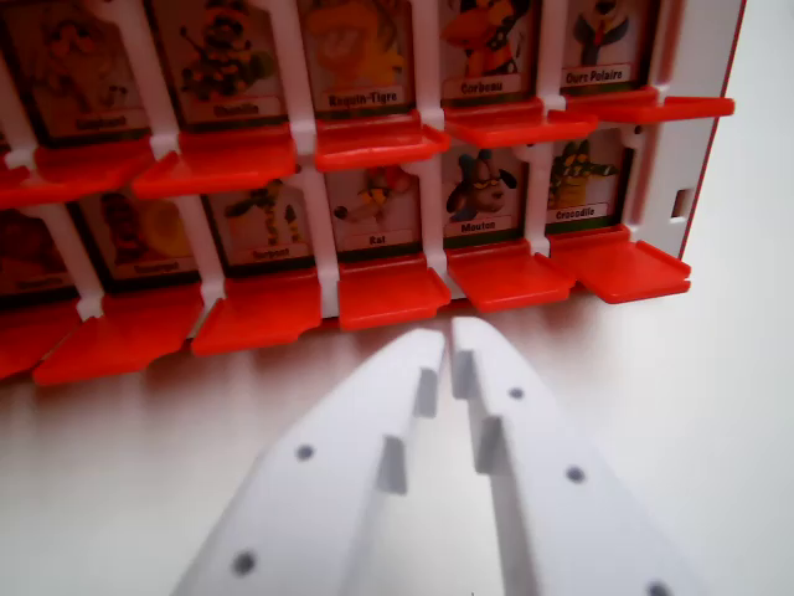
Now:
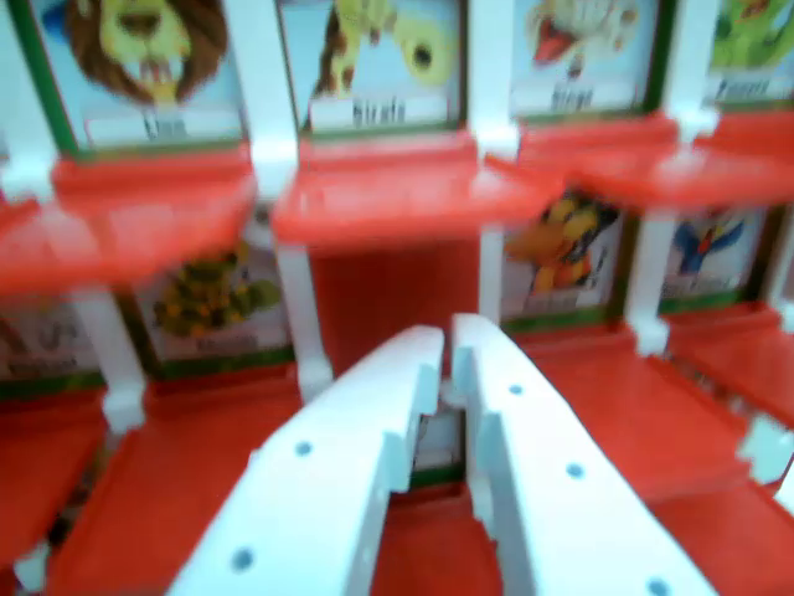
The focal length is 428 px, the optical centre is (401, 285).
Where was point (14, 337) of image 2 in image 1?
[78, 93]
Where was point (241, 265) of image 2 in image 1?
[244, 35]
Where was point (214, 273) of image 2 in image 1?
[224, 42]
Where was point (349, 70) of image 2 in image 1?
out of view
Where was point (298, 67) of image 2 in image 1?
out of view
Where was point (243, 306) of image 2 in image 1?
[247, 74]
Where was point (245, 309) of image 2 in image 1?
[248, 77]
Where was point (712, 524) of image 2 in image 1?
[605, 261]
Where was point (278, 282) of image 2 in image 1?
[272, 53]
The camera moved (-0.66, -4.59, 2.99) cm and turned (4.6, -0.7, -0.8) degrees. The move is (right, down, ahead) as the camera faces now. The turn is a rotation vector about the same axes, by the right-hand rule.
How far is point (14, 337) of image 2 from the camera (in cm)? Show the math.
In image 1: (78, 93)
Lens distortion: small
With the camera's turn undone = (78, 93) rotated by (-4.6, 0.7, 0.8) degrees = (99, 130)
Shift in y = 130 - 337 = -207 px
Pixels from centre = 130 - 285 = -155 px
Depth = (focal length * move down - pixels from centre * move ahead) / shift = (428 * (-4.59) - (-155) * 2.99) / (-207) = (-1964.52 - (-463.45)) / (-207) = -1501.07 / (-207) = 7.3 cm
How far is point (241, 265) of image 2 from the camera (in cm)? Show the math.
In image 1: (244, 35)
Lens distortion: small
With the camera's turn undone = (244, 35) rotated by (-4.6, 0.7, 0.8) degrees = (259, 78)
Shift in y = 78 - 265 = -187 px
Pixels from centre = 78 - 285 = -207 px
Depth = (focal length * move down - pixels from centre * move ahead) / shift = (428 * (-4.59) - (-207) * 2.99) / (-187) = (-1964.52 - (-618.93)) / (-187) = -1345.59 / (-187) = 7.2 cm
